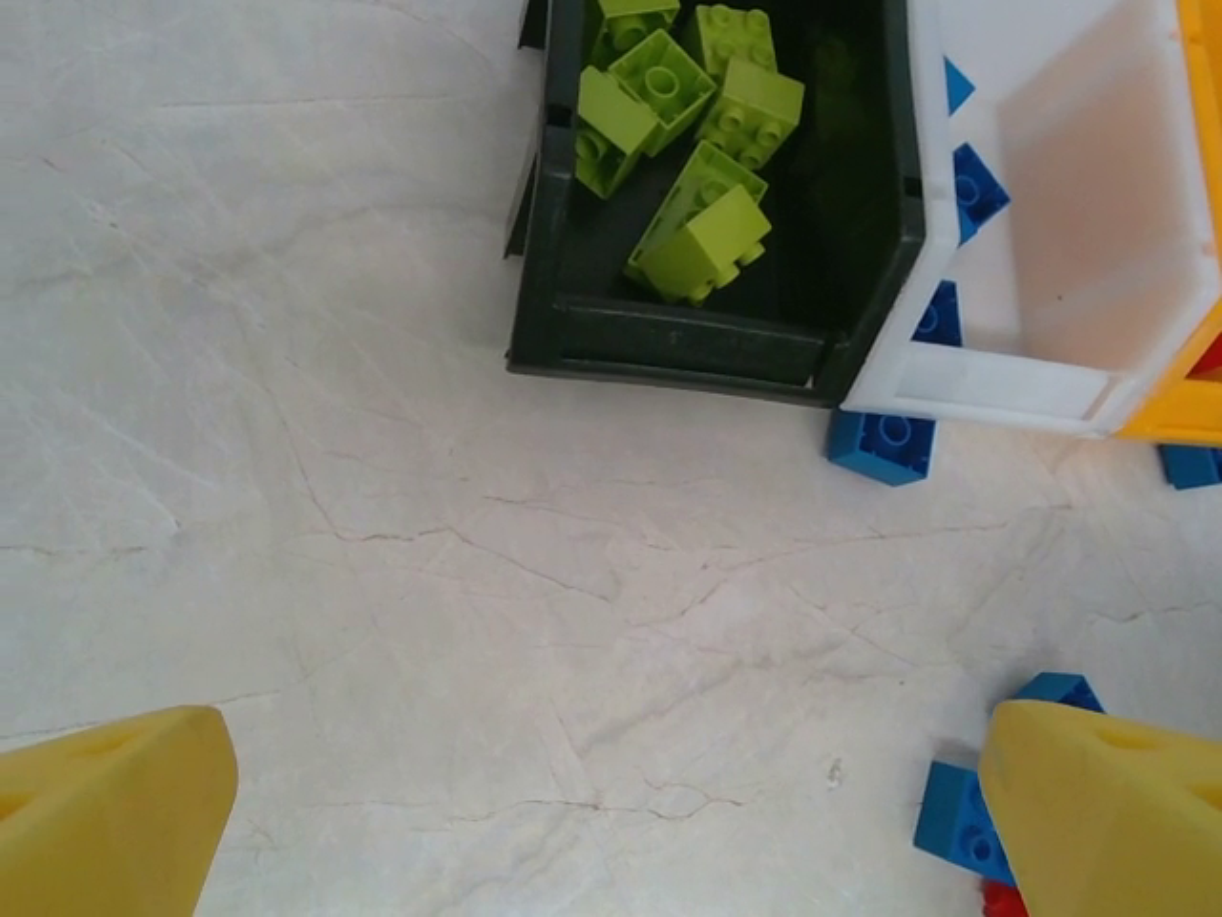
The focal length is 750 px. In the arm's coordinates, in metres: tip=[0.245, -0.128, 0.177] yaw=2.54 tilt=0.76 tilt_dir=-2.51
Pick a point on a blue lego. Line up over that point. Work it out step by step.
Blue lego: at (1190, 467)
Where the gripper would land: (455, 689)
Offset right in the image ≈ 0.313 m
Offset up in the image ≈ 0.088 m
Image right, in the arm's axes = (cos(yaw), sin(yaw)) = (cos(2.54), sin(2.54)) = (-0.824, 0.566)
Image up, in the arm's axes = (-sin(yaw), cos(yaw)) = (-0.566, -0.824)
Move = offset right × image right + offset up × image up = 0.313 × (-0.824, 0.566) + 0.088 × (-0.566, -0.824) = (-0.308, 0.105) m
New position = tip + move = (0.245, -0.128) + (-0.308, 0.105) = (-0.063, -0.023) m
Length of the move = √((-0.308)² + 0.105²) = 0.325 m
Already lined up (within 0.02 m)? 0.325 ≥ 0.02, so no
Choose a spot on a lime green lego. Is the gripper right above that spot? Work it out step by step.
Lime green lego: at (655, 71)
Where the gripper would land: (455, 689)
Offset right in the image ≈ 0.062 m
Offset up in the image ≈ 0.223 m
Image right, in the arm's axes = (cos(yaw), sin(yaw)) = (cos(2.54), sin(2.54)) = (-0.824, 0.566)
Image up, in the arm's axes = (-sin(yaw), cos(yaw)) = (-0.566, -0.824)
Move = offset right × image right + offset up × image up = 0.062 × (-0.824, 0.566) + 0.223 × (-0.566, -0.824) = (-0.177, -0.149) m
New position = tip + move = (0.245, -0.128) + (-0.177, -0.149) = (0.068, -0.277) m
Length of the move = √((-0.177)² + (-0.149)²) = 0.231 m
Lined up (within 0.02 m)? 0.231 ≥ 0.02, so no
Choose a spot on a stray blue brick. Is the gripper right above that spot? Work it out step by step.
Stray blue brick: at (982, 195)
Where the gripper would land: (455, 689)
Offset right in the image ≈ 0.206 m
Offset up in the image ≈ 0.195 m
Image right, in the arm's axes = (cos(yaw), sin(yaw)) = (cos(2.54), sin(2.54)) = (-0.824, 0.566)
Image up, in the arm's axes = (-sin(yaw), cos(yaw)) = (-0.566, -0.824)
Move = offset right × image right + offset up × image up = 0.206 × (-0.824, 0.566) + 0.195 × (-0.566, -0.824) = (-0.280, -0.044) m
New position = tip + move = (0.245, -0.128) + (-0.280, -0.044) = (-0.035, -0.172) m
Length of the move = √((-0.280)² + (-0.044)²) = 0.283 m
Lined up (within 0.02 m)? 0.283 ≥ 0.02, so no
